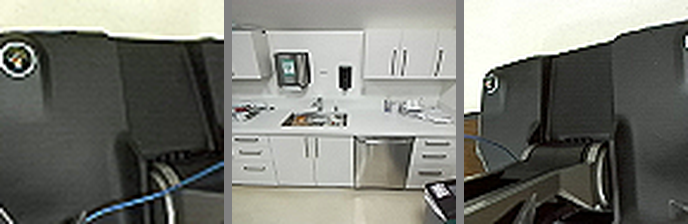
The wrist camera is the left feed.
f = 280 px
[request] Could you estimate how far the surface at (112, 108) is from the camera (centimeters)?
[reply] The depth is 47.0 cm.
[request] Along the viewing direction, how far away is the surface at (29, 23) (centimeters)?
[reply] I'd say 68.2 cm.
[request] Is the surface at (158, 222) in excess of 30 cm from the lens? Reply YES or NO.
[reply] YES.
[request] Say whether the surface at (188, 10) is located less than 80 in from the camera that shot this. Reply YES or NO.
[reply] YES.
